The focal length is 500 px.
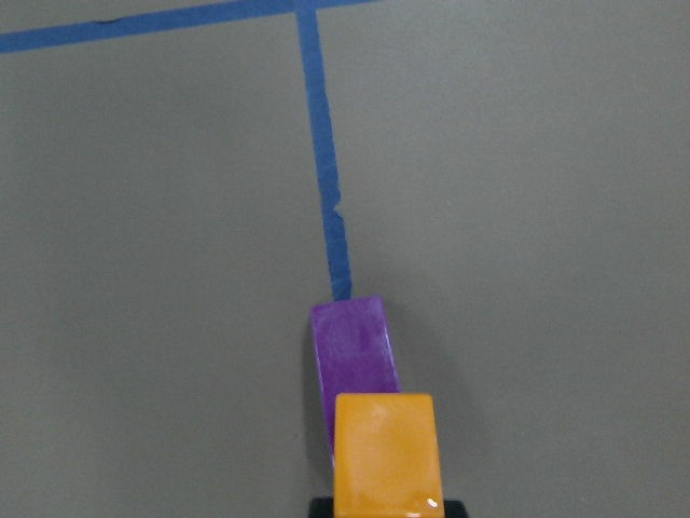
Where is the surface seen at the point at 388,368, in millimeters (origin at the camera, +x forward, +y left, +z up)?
(194, -17, -43)

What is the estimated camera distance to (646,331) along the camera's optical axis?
22.7 cm

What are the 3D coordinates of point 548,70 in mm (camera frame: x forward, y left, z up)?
(239, -97, 90)

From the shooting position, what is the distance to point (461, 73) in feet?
0.79

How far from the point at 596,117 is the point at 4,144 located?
0.28 metres

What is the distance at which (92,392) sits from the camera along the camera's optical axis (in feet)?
0.75

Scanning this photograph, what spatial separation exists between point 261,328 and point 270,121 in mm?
98

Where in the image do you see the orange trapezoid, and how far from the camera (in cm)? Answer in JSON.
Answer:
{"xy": [386, 454], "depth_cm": 15.1}

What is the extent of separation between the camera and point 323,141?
237 mm

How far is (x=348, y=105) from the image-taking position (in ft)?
0.78

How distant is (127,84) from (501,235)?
0.19 m

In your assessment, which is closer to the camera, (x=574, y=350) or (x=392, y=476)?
(x=392, y=476)

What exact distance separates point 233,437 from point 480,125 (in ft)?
0.60

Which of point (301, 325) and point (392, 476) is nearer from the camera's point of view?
point (392, 476)

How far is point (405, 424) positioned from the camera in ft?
0.51

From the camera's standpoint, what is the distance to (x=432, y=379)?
22.6 cm

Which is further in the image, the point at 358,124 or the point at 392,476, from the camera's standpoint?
the point at 358,124

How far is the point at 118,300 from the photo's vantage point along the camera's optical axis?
231 mm
